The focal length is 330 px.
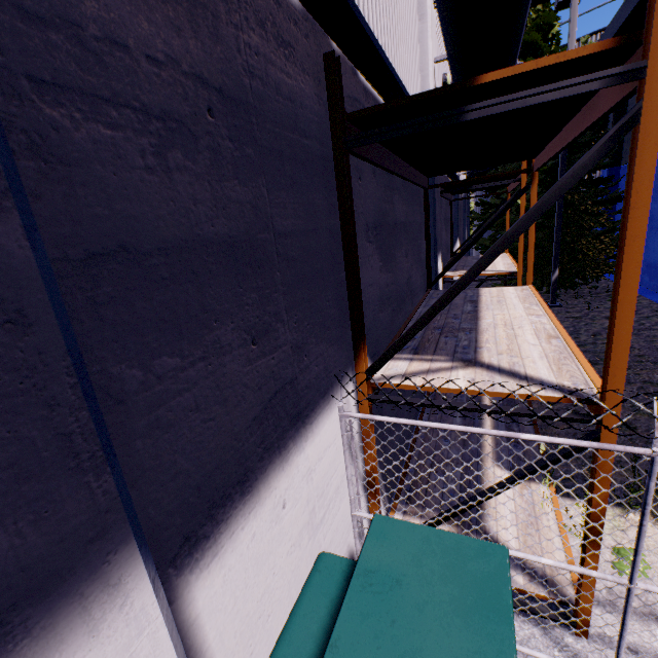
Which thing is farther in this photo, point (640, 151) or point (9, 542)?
point (640, 151)

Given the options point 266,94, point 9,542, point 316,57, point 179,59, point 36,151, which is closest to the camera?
point 9,542

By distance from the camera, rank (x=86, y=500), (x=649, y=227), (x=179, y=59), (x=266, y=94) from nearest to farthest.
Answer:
1. (x=86, y=500)
2. (x=179, y=59)
3. (x=266, y=94)
4. (x=649, y=227)

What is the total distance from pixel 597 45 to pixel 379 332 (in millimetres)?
2737

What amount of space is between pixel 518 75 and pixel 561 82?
28 cm

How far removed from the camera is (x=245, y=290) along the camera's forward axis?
1636 millimetres

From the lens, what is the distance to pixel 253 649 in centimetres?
172

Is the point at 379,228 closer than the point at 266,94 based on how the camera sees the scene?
No

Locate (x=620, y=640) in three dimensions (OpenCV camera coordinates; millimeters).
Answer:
(2085, 2225, 2354)

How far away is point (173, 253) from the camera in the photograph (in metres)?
1.25

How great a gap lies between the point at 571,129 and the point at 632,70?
1803 mm

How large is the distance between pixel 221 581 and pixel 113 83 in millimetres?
1994

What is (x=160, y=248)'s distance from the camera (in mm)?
1202

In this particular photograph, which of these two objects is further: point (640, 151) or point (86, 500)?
point (640, 151)

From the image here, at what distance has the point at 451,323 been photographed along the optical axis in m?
4.49

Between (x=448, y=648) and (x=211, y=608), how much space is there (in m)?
1.18

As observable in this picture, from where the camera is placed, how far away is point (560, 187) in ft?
6.74

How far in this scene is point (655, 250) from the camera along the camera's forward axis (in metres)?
12.5

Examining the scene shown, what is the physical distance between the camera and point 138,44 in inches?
43.9

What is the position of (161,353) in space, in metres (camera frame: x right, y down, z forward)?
(-0.61, 0.09, 1.21)

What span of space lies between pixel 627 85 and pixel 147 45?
2651 millimetres

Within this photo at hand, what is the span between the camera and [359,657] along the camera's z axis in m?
1.63

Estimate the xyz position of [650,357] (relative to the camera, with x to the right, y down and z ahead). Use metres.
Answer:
(7.46, 0.66, 7.64)
